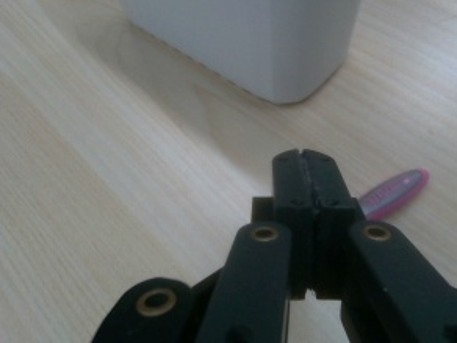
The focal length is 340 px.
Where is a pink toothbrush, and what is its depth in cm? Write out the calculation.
Location: (399, 190)
Endpoints: (387, 180), (403, 205)
Apparent span = sqrt((403 - 387)^2 + (205 - 180)^2) = 30 px
True span: about 1.3 cm
Distance = focal length * true span / apparent span = 340 * 1.3 / 30 = 14.7 cm
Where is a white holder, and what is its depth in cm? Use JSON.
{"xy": [259, 21], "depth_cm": 14.2}
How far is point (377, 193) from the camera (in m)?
0.15
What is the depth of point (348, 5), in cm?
15.6
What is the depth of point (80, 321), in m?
0.13
